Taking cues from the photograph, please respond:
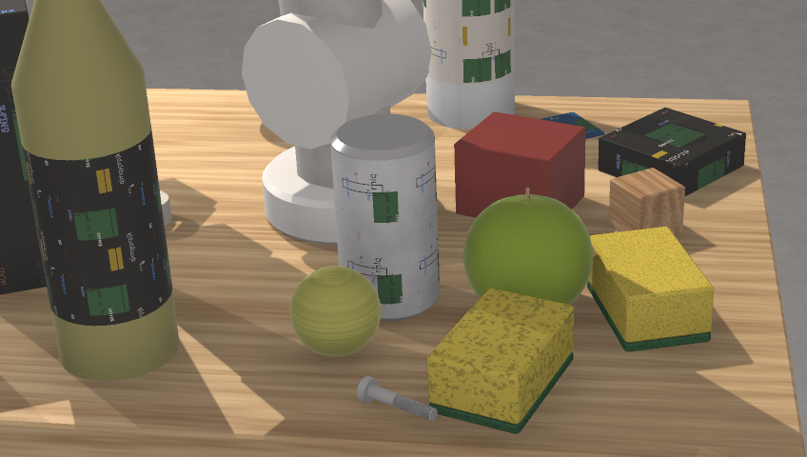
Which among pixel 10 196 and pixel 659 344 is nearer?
pixel 659 344

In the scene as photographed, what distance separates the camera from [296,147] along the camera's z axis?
3.438 feet

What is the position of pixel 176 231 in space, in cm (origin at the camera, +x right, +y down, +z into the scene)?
(-16.8, 0.2, 106.4)

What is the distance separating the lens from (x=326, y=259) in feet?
3.332

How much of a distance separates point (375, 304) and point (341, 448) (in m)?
0.102

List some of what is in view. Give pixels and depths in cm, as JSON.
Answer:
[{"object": "sponge", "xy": [650, 289], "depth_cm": 88.0}, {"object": "bolt", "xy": [396, 400], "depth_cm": 83.7}]

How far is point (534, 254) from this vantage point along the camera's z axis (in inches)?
34.88

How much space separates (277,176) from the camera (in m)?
1.060

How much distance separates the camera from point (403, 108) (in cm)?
125.9

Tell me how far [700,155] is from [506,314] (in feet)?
0.950

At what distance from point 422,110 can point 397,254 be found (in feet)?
1.188

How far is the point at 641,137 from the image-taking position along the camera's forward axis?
1110mm

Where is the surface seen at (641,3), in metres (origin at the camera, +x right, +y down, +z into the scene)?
(0.567, -0.536, 3.415)

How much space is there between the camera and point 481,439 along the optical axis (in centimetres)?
81.6

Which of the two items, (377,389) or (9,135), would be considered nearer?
(377,389)

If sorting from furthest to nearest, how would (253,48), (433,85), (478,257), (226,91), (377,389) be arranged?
(226,91) > (433,85) > (253,48) > (478,257) > (377,389)

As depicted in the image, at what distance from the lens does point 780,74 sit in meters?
2.974

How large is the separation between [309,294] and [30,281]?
23.2 cm
